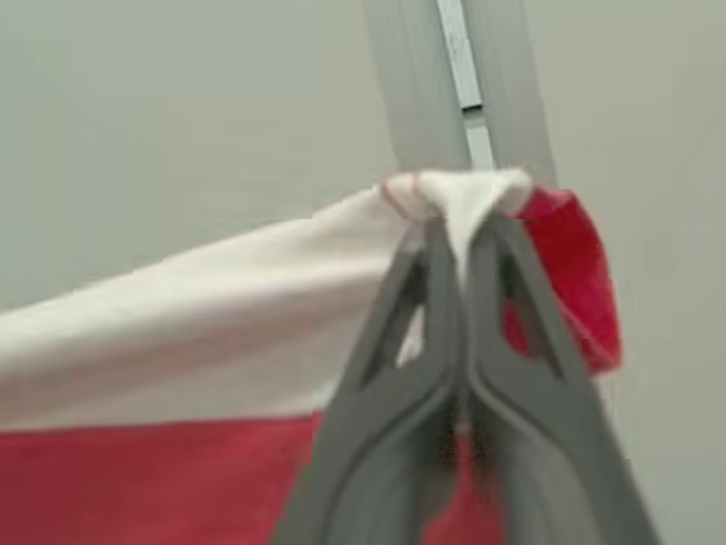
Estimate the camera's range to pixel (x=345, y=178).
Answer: about 50.8 centimetres
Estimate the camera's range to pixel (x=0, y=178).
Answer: about 57.7 centimetres
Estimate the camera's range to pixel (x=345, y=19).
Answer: about 49.3 centimetres
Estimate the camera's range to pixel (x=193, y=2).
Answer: about 52.0 centimetres
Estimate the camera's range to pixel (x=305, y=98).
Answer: about 50.8 centimetres
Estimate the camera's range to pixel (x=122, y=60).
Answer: about 53.9 centimetres
